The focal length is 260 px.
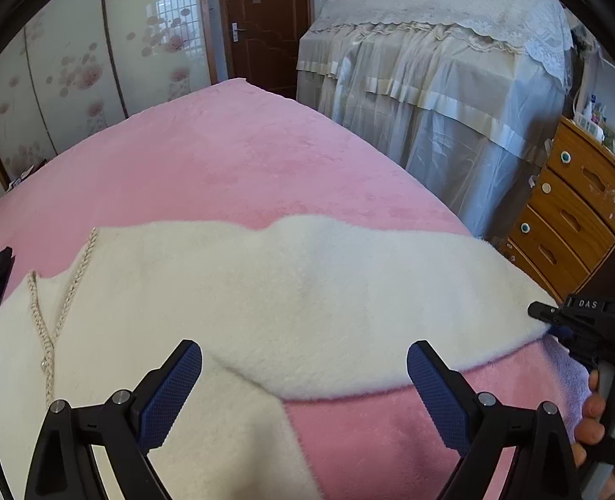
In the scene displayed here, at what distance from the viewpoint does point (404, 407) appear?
0.539ft

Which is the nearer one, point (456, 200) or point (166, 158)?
point (166, 158)

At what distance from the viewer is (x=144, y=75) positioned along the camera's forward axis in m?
1.301

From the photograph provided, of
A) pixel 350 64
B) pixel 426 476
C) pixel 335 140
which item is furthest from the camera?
pixel 350 64

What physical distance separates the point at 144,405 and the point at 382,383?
0.563 feet

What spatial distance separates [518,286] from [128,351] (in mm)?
430

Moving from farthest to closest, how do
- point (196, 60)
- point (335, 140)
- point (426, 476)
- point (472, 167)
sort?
1. point (196, 60)
2. point (472, 167)
3. point (335, 140)
4. point (426, 476)

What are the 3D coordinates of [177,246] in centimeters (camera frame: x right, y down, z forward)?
(-15.1, -0.6, 27.6)

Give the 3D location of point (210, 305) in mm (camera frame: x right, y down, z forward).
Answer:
(-88, 49, 220)

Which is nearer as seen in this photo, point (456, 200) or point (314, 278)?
point (314, 278)

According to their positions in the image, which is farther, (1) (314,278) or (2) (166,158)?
(2) (166,158)

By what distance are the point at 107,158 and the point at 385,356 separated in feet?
2.803

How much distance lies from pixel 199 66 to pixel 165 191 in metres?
1.789

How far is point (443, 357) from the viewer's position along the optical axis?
0.183 meters

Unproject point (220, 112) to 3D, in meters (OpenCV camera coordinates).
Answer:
(-0.256, -0.421, 0.674)

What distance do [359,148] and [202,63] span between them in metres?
1.827

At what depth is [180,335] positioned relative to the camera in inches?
7.89

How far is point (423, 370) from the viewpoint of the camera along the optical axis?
3.50 inches

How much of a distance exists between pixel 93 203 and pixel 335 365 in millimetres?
546

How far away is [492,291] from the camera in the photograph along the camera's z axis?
0.228 m

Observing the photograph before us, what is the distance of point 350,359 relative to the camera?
18.8 cm

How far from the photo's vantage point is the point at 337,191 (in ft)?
1.149

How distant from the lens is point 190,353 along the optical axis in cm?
9.3
